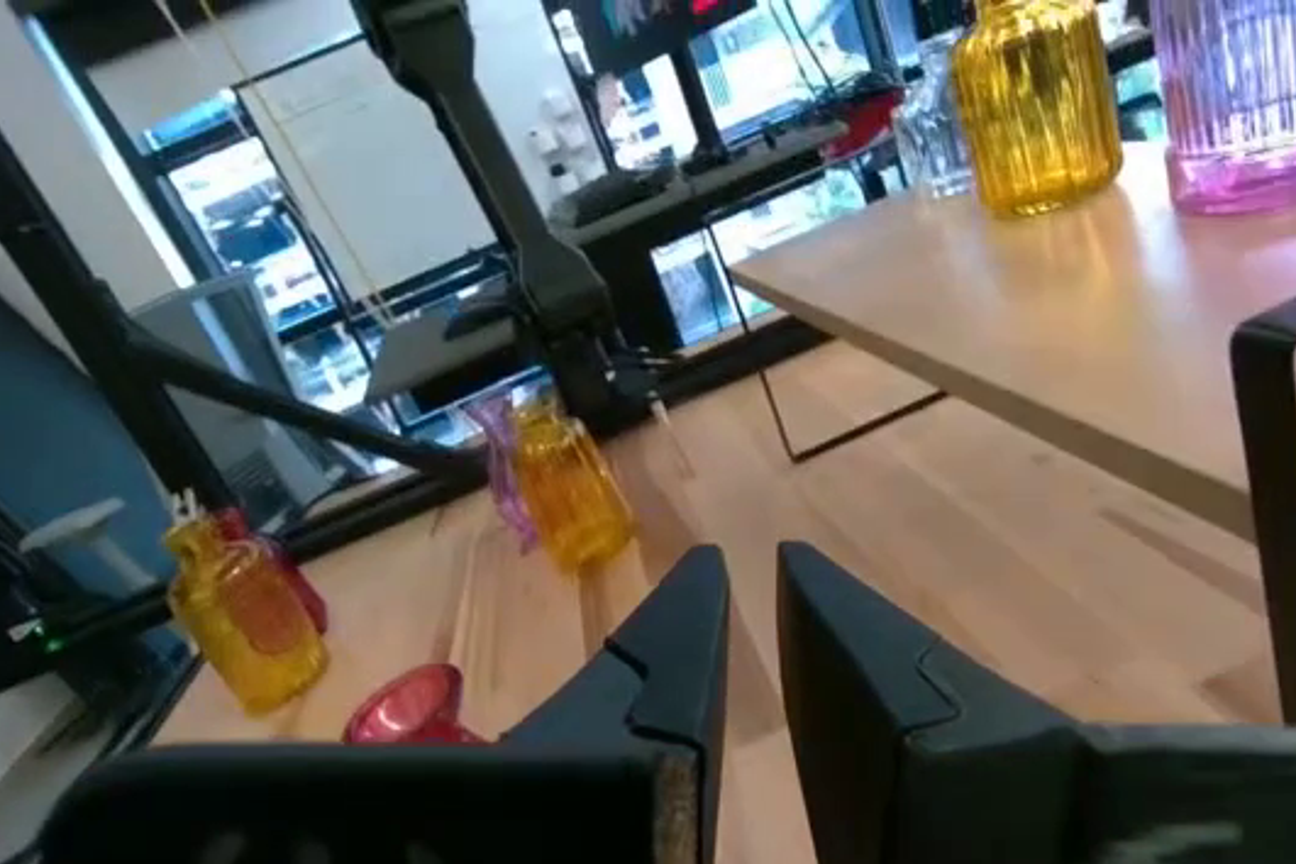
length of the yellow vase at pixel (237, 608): 134 mm
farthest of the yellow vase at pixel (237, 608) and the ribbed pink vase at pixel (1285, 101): the yellow vase
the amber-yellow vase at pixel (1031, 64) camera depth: 327 mm
